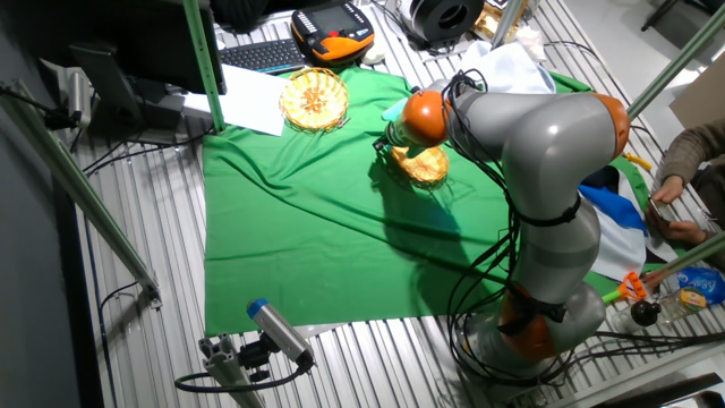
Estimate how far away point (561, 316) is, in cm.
92.4
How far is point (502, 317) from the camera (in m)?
0.97
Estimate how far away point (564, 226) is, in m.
0.83
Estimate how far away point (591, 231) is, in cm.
85.5
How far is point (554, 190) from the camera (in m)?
0.79
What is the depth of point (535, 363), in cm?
96.6
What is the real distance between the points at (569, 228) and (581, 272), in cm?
10.5
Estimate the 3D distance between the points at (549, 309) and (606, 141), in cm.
31.8
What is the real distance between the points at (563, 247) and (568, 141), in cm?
19.9
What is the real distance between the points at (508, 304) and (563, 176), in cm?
30.0
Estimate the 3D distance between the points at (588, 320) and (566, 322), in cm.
6.2
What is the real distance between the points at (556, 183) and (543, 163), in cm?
4.2
